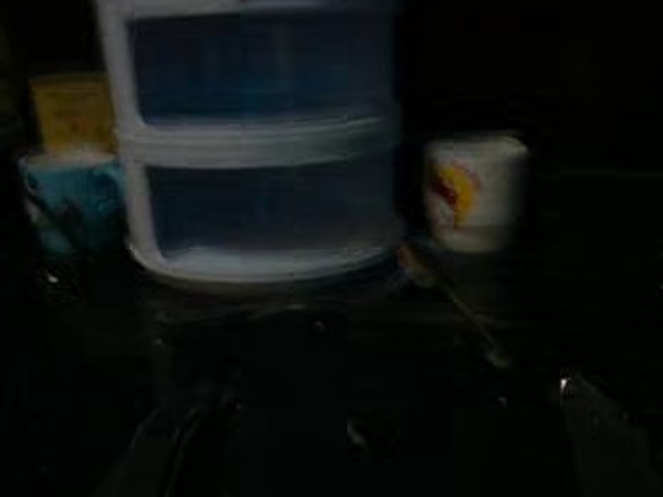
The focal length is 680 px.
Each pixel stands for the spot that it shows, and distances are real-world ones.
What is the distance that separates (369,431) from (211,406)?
0.250m

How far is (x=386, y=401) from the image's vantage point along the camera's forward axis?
36.0 centimetres

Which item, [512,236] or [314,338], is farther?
[512,236]

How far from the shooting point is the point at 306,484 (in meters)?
0.299

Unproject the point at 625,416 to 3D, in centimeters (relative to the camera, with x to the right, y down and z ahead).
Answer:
(4.0, 2.3, 9.1)

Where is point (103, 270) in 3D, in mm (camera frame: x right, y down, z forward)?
(-196, 19, 593)

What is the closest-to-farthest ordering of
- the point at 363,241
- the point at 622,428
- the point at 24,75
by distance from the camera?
the point at 622,428 → the point at 363,241 → the point at 24,75

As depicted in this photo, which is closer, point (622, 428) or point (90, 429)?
point (622, 428)

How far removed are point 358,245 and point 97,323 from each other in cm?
20.5

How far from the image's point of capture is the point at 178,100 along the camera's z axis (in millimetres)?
535

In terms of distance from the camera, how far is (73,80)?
709mm

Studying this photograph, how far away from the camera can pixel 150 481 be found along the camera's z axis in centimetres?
7.8

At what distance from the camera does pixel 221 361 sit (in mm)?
416

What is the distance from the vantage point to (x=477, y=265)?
1.789ft

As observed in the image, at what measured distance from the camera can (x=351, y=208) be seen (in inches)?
22.46

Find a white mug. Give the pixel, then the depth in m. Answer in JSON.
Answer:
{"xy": [474, 188], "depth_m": 0.562}

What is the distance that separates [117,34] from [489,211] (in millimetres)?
319

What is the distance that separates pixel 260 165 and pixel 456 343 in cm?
18.8
